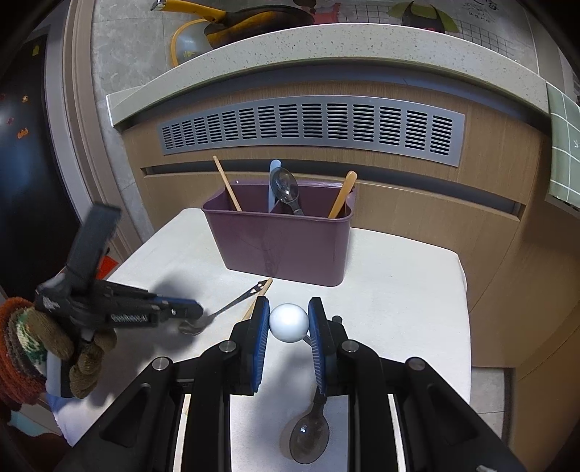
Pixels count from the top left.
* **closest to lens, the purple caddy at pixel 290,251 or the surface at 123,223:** The purple caddy at pixel 290,251.
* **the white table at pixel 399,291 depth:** 26.5 cm.
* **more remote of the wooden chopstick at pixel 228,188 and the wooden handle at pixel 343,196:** The wooden chopstick.
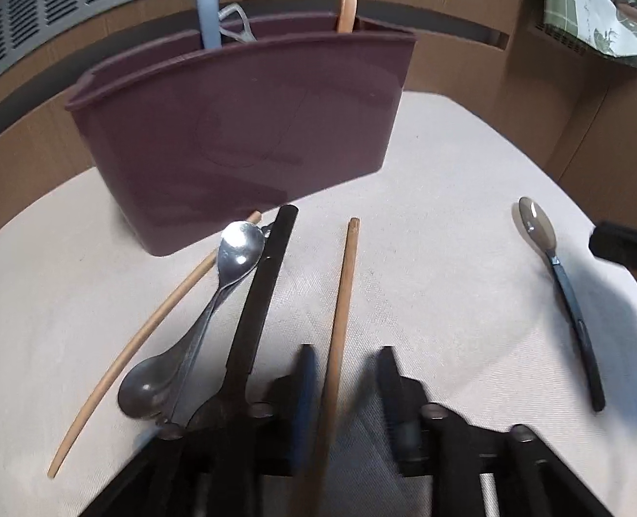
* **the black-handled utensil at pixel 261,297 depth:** 14.6 cm.
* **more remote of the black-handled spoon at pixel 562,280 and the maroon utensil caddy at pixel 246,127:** The black-handled spoon.
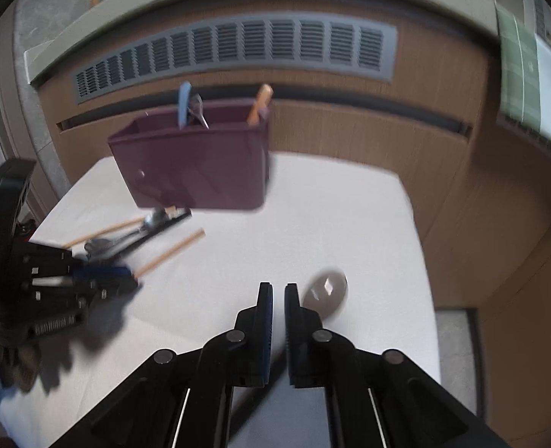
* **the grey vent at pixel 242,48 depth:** 24.9 cm.
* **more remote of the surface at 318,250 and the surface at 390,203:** The surface at 390,203.
